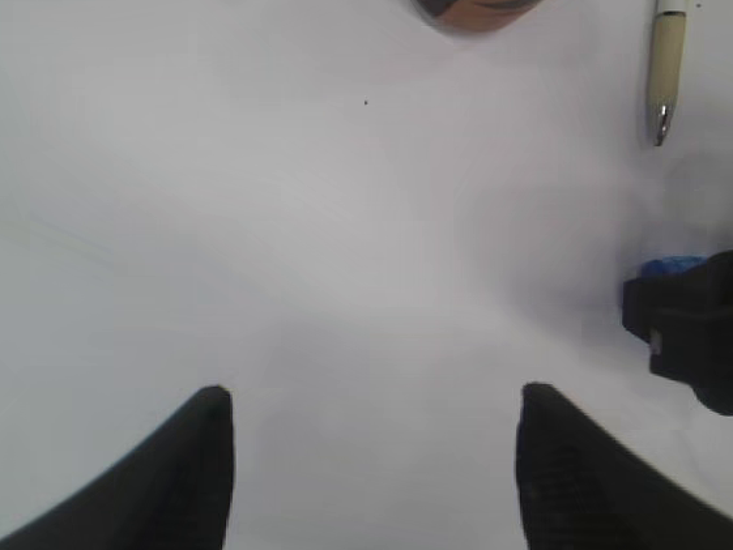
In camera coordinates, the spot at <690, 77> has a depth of 0.281 m.
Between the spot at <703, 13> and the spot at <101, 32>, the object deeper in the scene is the spot at <703, 13>.
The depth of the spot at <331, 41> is 0.250 m.
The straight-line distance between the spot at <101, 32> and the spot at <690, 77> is 0.242 m.
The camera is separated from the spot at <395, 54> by 0.255 m.
